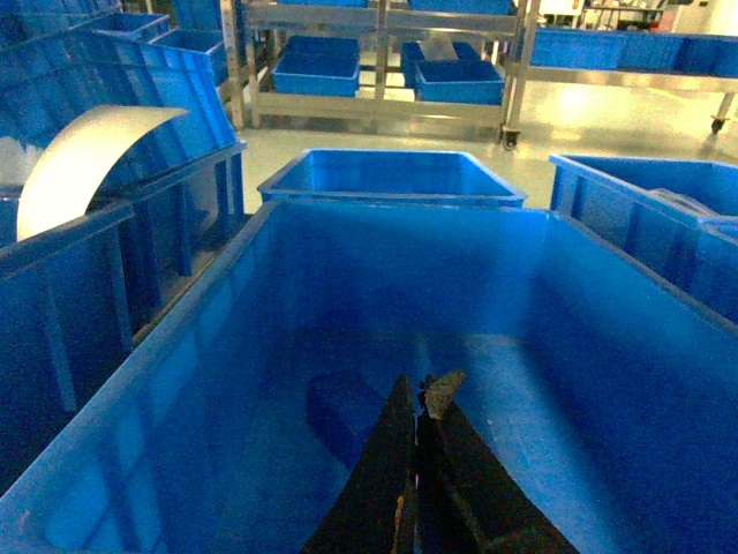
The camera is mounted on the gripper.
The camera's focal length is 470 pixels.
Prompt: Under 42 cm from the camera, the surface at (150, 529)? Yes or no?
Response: yes

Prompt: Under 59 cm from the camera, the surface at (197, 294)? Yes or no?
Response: yes

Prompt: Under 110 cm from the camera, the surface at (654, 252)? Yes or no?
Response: yes

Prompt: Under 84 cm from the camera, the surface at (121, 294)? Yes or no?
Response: yes

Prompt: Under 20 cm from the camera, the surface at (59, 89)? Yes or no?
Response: no

